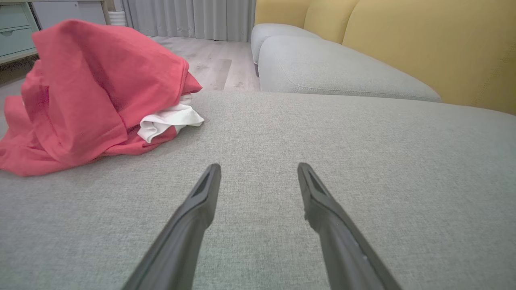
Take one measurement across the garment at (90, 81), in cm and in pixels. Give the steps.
True size ~ 12.8 cm
Opposite edges: (78, 20), (106, 155)
Apparent size = sqrt((106 - 78)**2 + (155 - 20)**2) = 138 px
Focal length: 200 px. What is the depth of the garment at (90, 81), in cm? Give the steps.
Depth = focal length * true size / apparent size = 200 * 12.8 / 138 = 18.6 cm
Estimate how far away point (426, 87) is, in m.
0.675
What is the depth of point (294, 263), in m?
0.136
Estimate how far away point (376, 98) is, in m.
0.408
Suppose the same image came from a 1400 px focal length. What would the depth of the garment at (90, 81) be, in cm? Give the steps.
Depth = focal length * true size / apparent size = 1400 * 12.8 / 138 = 129.9 cm
